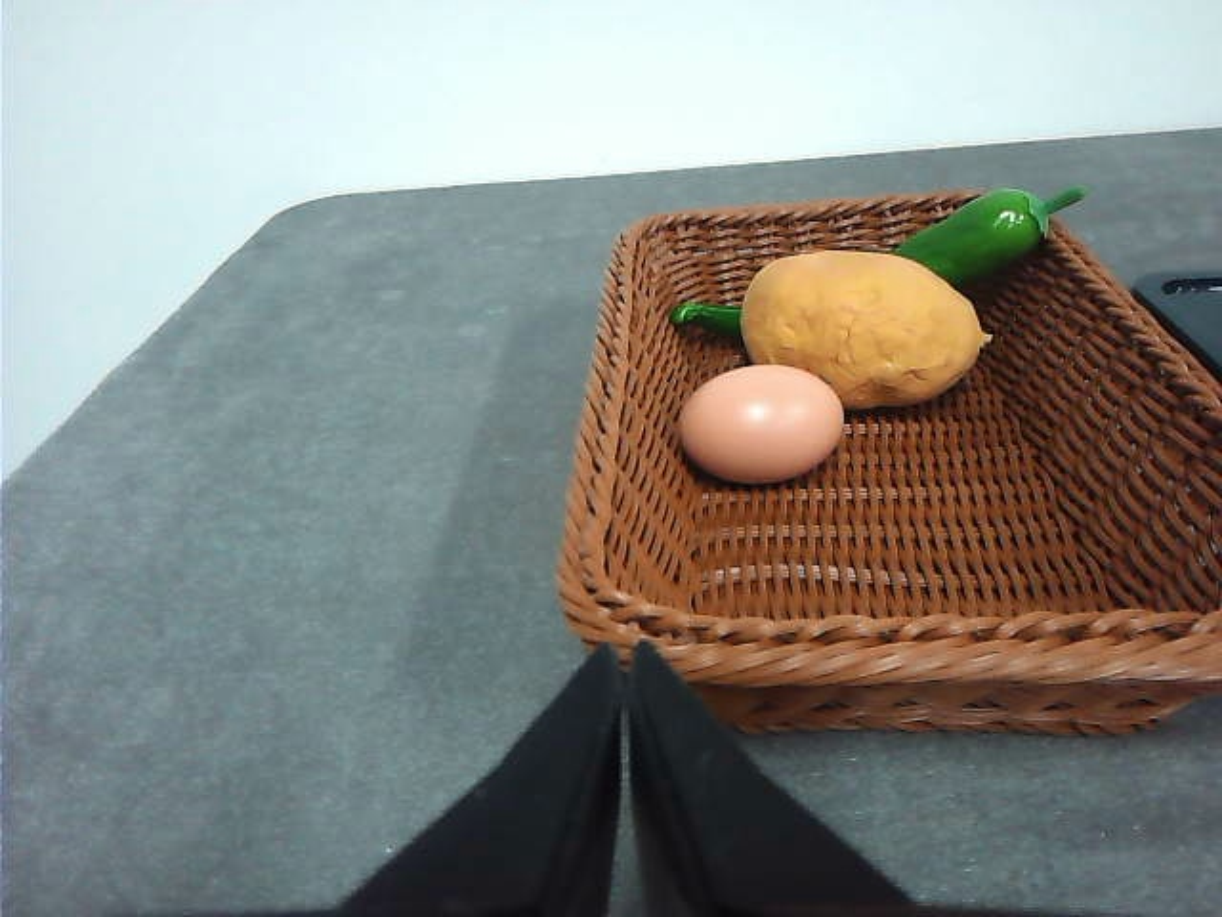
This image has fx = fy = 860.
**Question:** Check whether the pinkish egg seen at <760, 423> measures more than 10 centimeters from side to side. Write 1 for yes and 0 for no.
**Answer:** 0

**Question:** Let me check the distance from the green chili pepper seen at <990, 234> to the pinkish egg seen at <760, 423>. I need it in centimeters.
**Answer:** 15

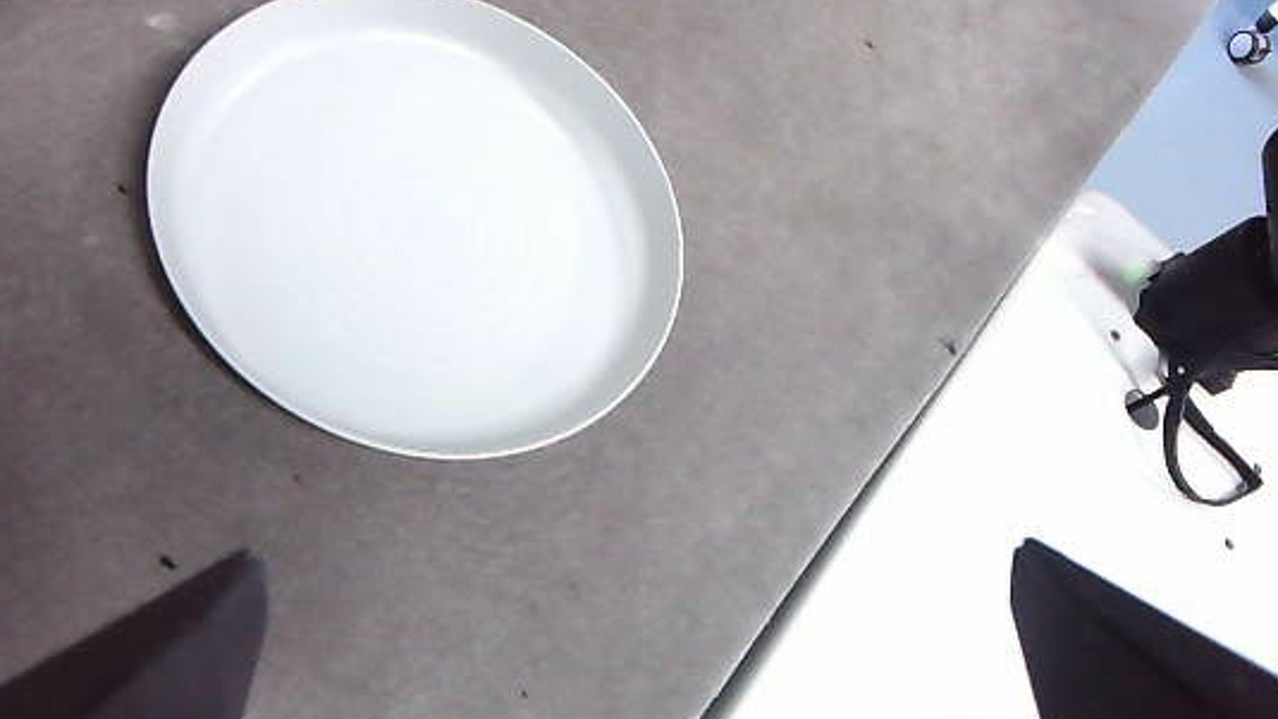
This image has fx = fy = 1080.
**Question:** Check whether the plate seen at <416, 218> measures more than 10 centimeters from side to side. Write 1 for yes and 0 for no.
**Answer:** 1

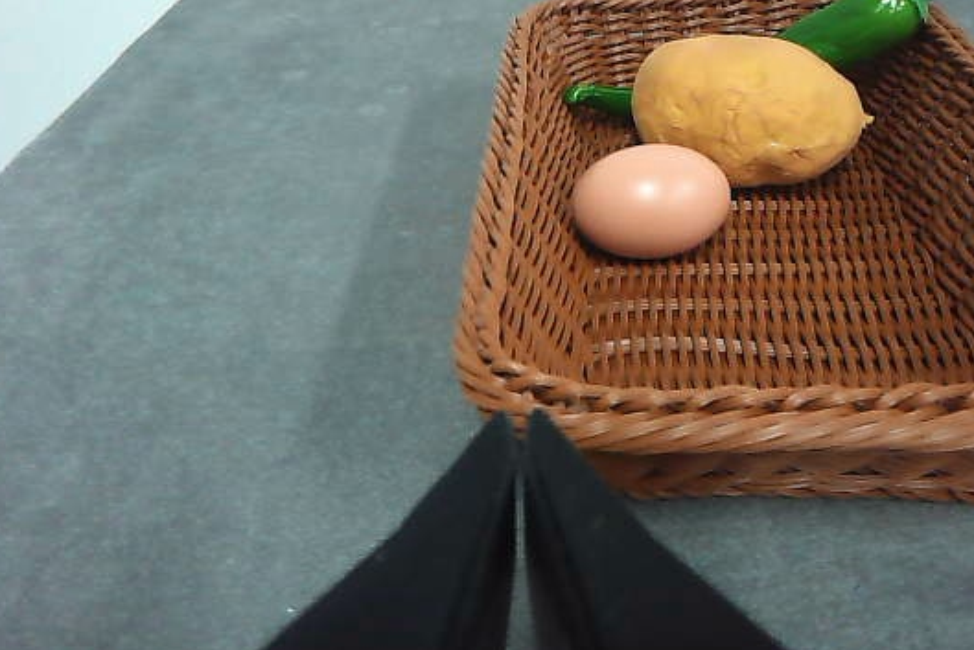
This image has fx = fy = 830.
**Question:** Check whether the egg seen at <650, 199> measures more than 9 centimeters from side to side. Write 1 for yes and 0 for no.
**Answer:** 0

